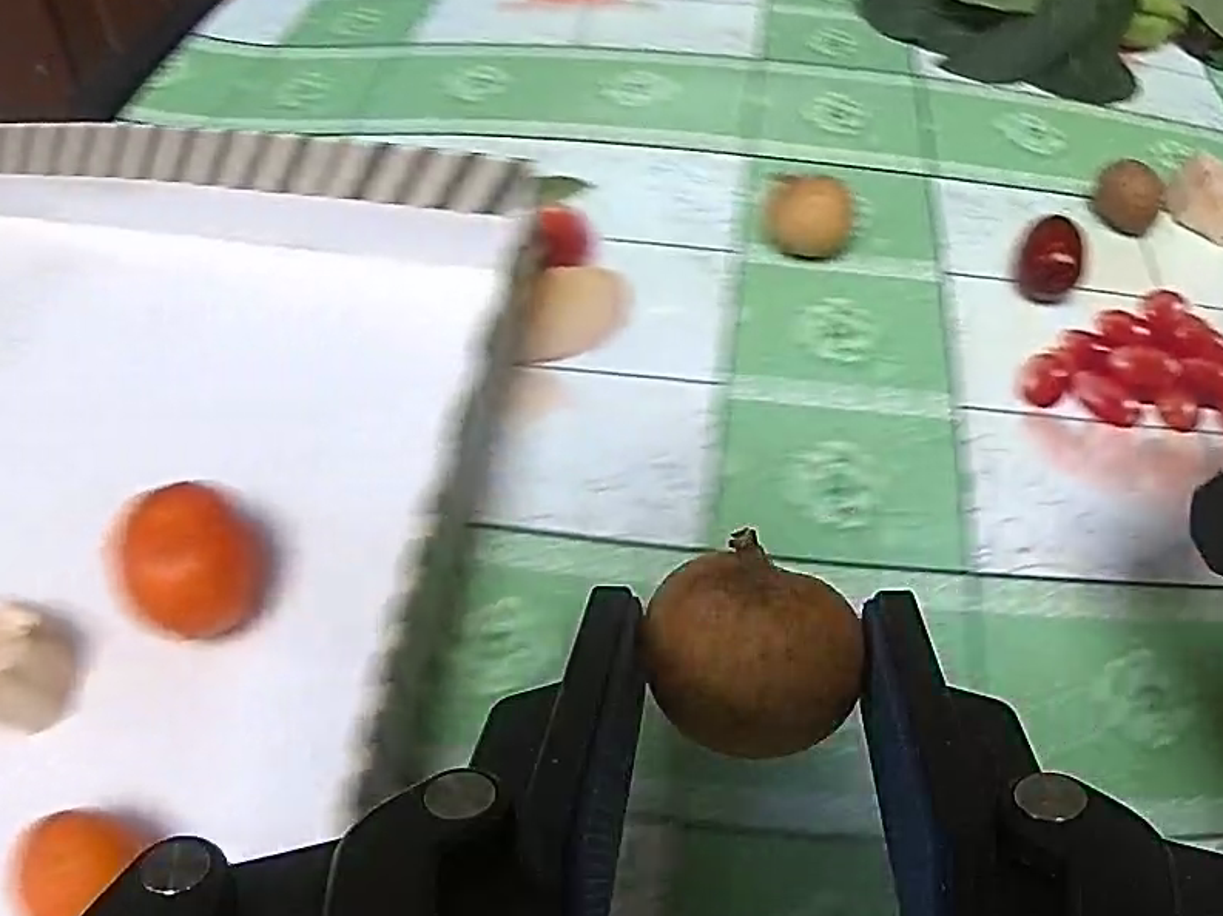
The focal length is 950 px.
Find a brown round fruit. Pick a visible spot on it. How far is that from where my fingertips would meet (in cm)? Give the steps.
Where the fingertips would meet: at (745, 644), depth ≈ 13.1 cm
Brown round fruit: at (753, 665), depth ≈ 10.9 cm
Ahead = object depth - fingertip depth = 10.9 - 13.1 = -2.2 cm
Right of the fingertips ≈ 0.1 cm
Down from the fingertips ≈ -0.3 cm
Distance = √(ahead² + right² + down²) = √((-2.2)² + 0.1² + (-0.3)²) = 2.2 cm
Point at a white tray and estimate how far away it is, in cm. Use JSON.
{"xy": [36, 377], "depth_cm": 20.6}
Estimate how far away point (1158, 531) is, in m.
0.21
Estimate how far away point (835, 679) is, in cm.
11.2
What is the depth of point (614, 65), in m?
0.33
